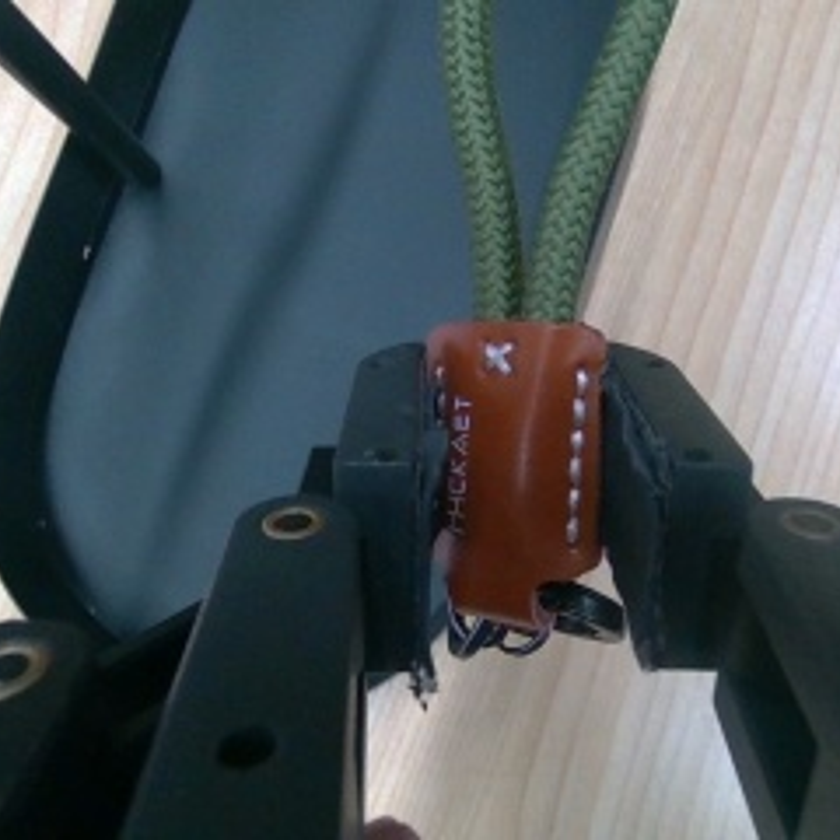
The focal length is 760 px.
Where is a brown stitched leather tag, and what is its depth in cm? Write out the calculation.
Location: (516, 369)
Endpoints: (516, 323), (516, 628)
Span in pixels = 628 − 323 = 305 px
Real span ≈ 3.8 cm
Depth = focal length × real span ÷ span in pixels = 760 × 3.8 ÷ 305 = 9.5 cm
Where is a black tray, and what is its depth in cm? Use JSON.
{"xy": [211, 288], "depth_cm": 24.4}
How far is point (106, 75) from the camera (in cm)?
24.2
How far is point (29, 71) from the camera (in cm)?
17.0
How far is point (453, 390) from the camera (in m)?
0.10
